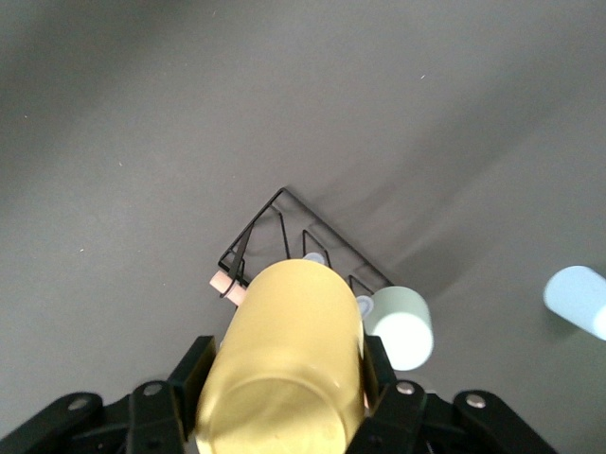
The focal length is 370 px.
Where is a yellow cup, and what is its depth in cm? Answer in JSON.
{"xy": [282, 392], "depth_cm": 11.8}
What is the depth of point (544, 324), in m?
0.529
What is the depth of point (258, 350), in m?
0.125
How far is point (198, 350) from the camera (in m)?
0.141
